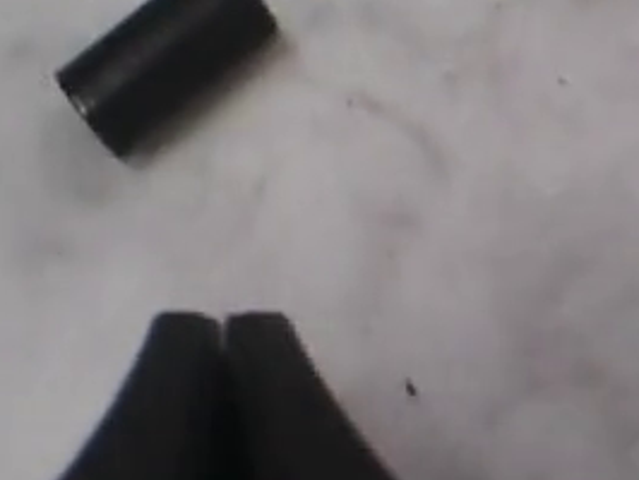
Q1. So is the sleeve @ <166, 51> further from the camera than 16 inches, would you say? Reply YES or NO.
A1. NO.

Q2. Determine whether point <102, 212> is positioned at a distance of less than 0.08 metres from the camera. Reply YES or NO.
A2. NO.

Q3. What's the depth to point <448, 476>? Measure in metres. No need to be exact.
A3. 0.19 metres.

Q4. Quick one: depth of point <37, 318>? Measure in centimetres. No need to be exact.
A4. 19 centimetres.

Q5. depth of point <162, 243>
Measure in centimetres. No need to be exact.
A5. 20 centimetres.

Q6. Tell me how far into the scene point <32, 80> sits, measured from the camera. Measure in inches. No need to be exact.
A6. 8 inches.

